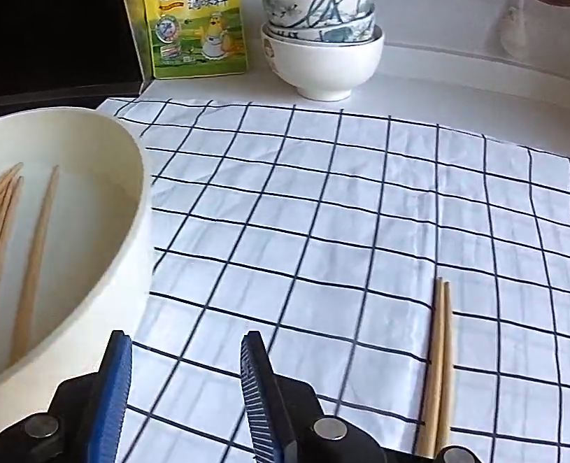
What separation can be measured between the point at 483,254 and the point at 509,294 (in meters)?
0.04

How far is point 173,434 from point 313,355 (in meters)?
0.09

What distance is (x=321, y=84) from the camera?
438 millimetres

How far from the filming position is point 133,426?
20.4 centimetres

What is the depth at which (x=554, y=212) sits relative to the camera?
1.094 ft

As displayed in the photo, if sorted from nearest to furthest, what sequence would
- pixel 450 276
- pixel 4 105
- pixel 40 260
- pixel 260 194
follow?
pixel 40 260 < pixel 450 276 < pixel 260 194 < pixel 4 105

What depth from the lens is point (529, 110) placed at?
47.9 cm

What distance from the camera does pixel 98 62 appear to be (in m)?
0.49

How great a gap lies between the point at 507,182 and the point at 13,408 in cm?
40.0

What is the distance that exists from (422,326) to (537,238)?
14.6 cm

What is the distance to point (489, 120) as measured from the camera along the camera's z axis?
0.45m

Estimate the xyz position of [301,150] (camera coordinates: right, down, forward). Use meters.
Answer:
(0.016, -0.073, 0.385)

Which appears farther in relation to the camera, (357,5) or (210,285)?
(357,5)

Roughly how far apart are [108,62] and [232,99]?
0.18 m

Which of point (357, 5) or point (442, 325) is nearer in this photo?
point (442, 325)

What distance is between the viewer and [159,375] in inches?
9.00

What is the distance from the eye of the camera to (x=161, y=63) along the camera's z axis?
524mm

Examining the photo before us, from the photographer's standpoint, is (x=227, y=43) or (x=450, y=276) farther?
(x=227, y=43)

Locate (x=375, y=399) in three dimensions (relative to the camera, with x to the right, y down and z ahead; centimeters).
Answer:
(5.2, 8.9, 21.9)

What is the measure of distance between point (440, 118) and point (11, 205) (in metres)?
0.44

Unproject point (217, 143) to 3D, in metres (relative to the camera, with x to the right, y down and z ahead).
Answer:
(-0.062, -0.084, 0.398)

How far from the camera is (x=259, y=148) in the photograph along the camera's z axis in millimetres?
390

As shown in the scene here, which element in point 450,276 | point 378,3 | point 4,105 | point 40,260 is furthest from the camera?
point 4,105
